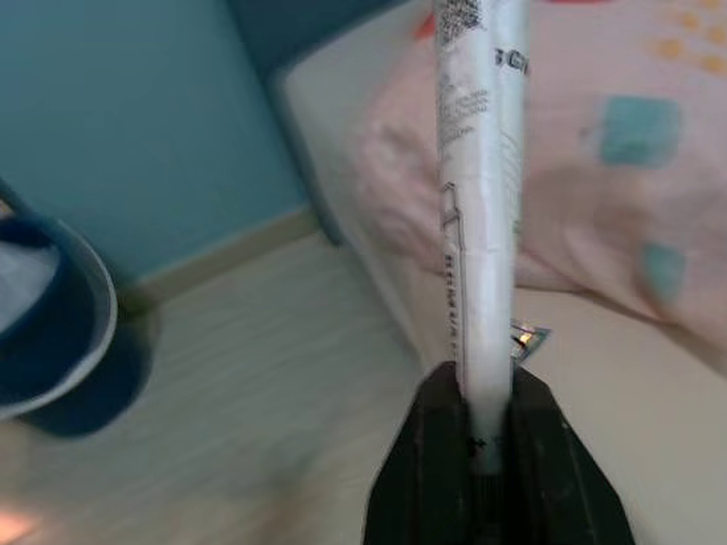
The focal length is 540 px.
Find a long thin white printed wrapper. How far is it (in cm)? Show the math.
Position in the image: (478, 215)
Edges: (443, 237), (512, 236)
Span in the image = sqrt((512 - 443)**2 + (237 - 236)**2) = 69 px
True span ~ 1.1 cm
Depth = focal length * true span / span in the image = 540 * 1.1 / 69 = 8.6 cm
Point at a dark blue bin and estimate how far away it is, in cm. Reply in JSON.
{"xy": [43, 345], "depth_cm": 79.3}
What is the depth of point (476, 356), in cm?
8.4
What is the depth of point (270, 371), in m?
0.948
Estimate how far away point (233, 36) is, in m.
0.826
